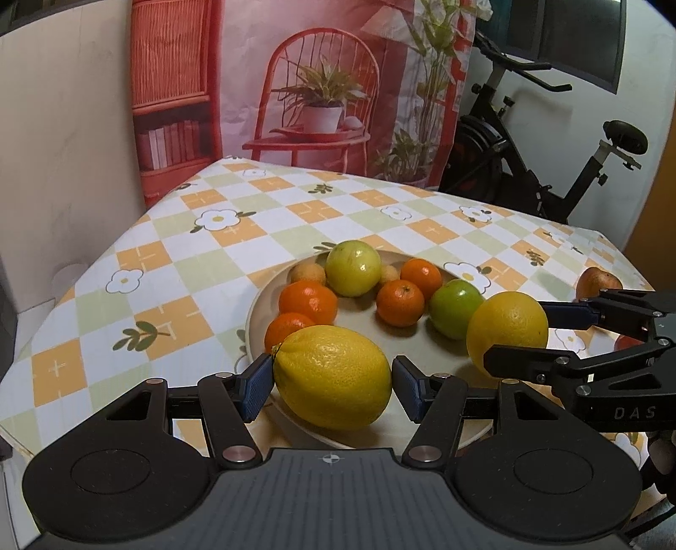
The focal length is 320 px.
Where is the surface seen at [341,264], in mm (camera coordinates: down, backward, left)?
(-16, -248, -7)

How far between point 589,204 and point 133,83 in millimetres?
1782

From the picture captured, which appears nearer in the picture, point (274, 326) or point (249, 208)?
point (274, 326)

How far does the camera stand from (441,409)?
7.8 centimetres

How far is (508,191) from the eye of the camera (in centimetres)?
122.8

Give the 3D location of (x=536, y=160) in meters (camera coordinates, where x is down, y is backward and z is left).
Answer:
(-0.623, -1.248, -1.016)

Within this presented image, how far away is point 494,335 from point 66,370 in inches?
11.99

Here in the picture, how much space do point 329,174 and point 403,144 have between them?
738 mm

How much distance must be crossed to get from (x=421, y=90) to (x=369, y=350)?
3.911ft

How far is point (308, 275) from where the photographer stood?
9.81 inches

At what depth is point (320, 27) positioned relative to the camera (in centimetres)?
65.2

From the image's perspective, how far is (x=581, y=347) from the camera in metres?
0.25

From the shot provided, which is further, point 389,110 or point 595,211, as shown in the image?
point 595,211

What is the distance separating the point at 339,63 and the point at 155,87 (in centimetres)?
52.3

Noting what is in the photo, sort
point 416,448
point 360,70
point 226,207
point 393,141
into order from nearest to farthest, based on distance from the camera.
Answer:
point 416,448, point 226,207, point 360,70, point 393,141

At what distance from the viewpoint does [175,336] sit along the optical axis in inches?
8.70

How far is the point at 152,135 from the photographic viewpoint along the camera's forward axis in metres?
0.59

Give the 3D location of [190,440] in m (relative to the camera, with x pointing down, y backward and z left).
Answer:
(0.092, -0.159, 0.085)

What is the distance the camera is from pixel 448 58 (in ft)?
3.15

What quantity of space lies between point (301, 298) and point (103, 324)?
0.572ft

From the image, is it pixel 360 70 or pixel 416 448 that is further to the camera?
pixel 360 70

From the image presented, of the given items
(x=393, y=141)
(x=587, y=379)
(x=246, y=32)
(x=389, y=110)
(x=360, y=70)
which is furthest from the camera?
(x=393, y=141)

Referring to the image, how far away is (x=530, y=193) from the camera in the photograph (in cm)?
111.1
